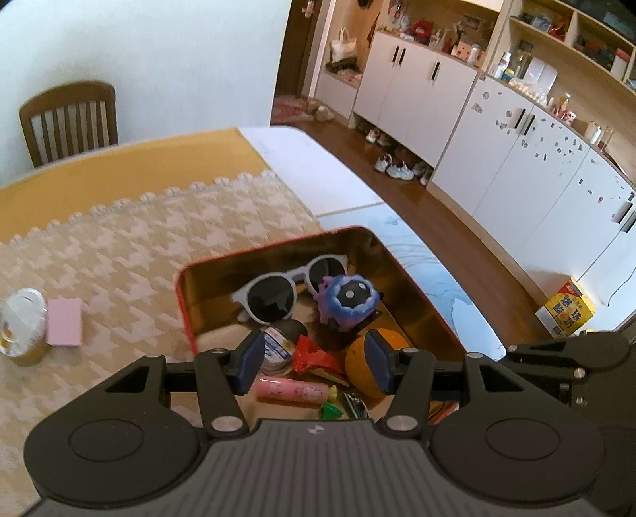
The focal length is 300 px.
(1) Between the pink tube at 292,391 and the red wrapper at 314,358, what's the distance?
Solution: about 0.030 m
(2) is the camera less than 0.49 m away from the purple plush toy at 348,300
(Y/N)
Solution: Y
(3) How much distance separates the camera from the red wrapper at 314,358?
Solution: about 0.216 m
(4) What's the spatial distance between point 349,287 and point 347,133?
Solution: about 2.488 m
(5) farther from camera: point 347,133 or the pink tube at 292,391?
Solution: point 347,133
(6) Is point 303,285 farther from the camera than the red-rimmed tin at 185,302, or is it the other way around?
Solution: point 303,285
(7) So which is further, point 198,42 or point 421,282?
Solution: point 198,42
(8) Hey, which is nearer the camera, point 211,59 or point 196,406?
Solution: point 196,406
